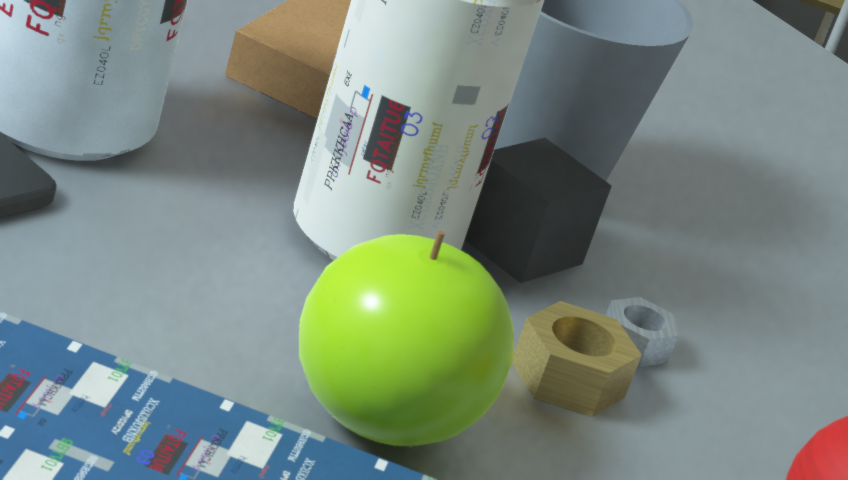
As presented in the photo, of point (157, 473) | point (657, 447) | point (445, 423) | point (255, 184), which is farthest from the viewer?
point (255, 184)

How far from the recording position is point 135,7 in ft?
2.539

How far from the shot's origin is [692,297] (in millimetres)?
851

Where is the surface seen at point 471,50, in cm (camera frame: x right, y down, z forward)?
(1.7, -6.8, 74.3)

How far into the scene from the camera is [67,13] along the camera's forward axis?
769mm

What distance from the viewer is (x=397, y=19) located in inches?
29.20

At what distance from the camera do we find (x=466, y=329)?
2.211 ft

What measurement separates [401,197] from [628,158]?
19.9 centimetres

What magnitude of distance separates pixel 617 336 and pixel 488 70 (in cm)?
11.0

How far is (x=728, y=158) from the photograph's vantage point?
97.2 centimetres

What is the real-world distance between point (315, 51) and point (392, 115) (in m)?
0.146

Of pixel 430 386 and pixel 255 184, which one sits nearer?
pixel 430 386

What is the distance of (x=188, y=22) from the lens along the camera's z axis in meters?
0.938

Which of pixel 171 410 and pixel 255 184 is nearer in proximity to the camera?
pixel 171 410

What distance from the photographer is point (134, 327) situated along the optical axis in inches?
28.56

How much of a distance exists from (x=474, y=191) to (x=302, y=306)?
8.1 cm

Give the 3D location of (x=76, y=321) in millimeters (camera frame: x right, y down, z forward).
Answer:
(-120, 28, 719)
